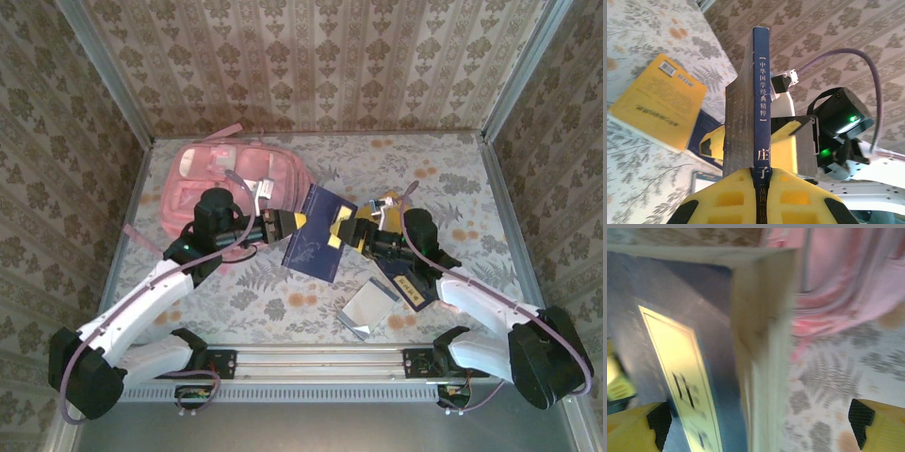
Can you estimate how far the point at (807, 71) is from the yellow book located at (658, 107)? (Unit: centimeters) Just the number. 52.7
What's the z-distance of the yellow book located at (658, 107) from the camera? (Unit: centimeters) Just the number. 36.3
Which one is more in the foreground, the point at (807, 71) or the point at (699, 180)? point at (699, 180)
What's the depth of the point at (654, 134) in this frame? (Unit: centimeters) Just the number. 33.1
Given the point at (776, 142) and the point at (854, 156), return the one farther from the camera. point at (854, 156)
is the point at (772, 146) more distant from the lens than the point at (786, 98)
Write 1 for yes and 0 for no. 0
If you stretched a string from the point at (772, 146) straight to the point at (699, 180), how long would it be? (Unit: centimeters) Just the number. 28.5
